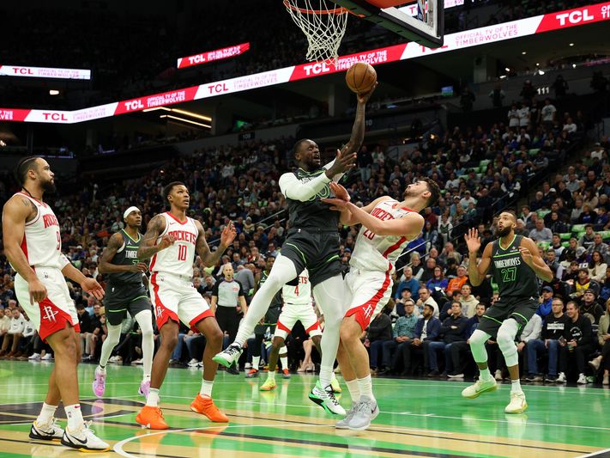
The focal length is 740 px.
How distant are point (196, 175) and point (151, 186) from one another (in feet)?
9.26

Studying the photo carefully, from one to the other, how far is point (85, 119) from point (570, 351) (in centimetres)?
3189

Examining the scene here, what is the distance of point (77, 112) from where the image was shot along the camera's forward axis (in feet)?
129

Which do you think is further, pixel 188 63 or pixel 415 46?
pixel 188 63

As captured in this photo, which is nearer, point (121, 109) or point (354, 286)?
point (354, 286)

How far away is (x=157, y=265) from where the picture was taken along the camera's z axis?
23.7ft

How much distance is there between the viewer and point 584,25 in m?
24.2

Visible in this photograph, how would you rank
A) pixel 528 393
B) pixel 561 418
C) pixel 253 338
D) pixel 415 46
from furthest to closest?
pixel 415 46, pixel 253 338, pixel 528 393, pixel 561 418

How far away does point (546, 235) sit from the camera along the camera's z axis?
15600 millimetres

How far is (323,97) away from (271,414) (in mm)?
28264

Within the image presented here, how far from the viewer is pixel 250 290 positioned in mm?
15526

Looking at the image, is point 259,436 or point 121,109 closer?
point 259,436

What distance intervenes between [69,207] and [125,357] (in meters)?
18.5

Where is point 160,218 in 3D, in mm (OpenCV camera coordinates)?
(-1415, -101, 7267)

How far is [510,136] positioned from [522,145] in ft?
3.98

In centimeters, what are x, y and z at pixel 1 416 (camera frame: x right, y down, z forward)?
(-297, 183, 730)

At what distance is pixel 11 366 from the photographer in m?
16.1

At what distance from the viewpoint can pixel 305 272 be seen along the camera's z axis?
11.9m

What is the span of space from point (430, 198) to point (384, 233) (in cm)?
96

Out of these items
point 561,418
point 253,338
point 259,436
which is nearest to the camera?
point 259,436

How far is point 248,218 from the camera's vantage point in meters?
22.1

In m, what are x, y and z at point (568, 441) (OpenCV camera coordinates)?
(2.11, 1.70, 5.92)

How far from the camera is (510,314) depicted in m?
8.67
